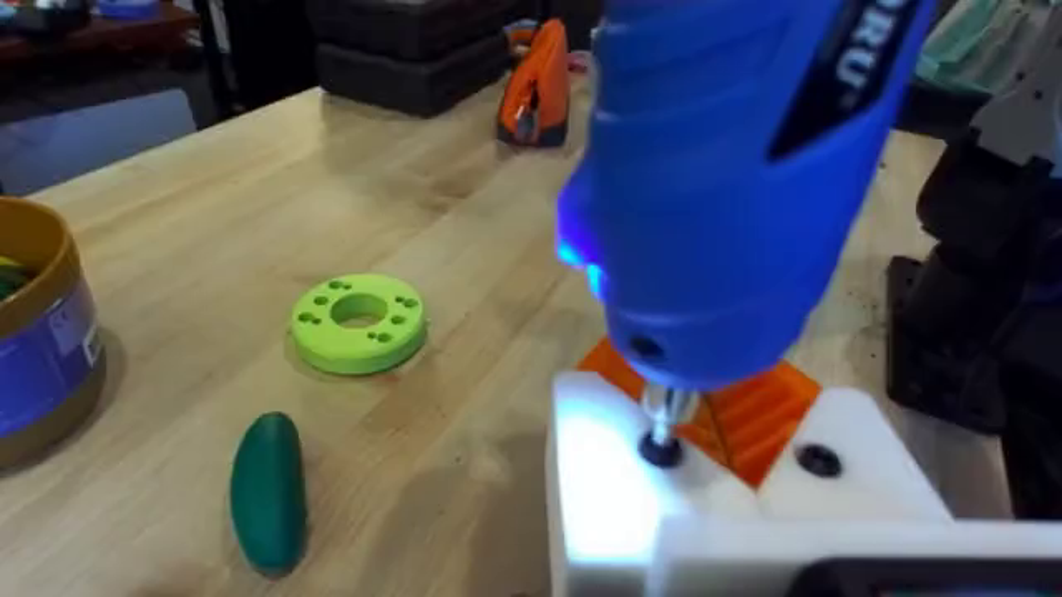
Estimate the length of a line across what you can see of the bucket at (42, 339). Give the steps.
Physical size: about 12.8 cm
Edge pixels: (53, 211), (53, 445)
Apparent size = 445 - 211 = 234 px
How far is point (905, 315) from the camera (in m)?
0.461
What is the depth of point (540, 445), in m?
0.357
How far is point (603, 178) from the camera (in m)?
0.118
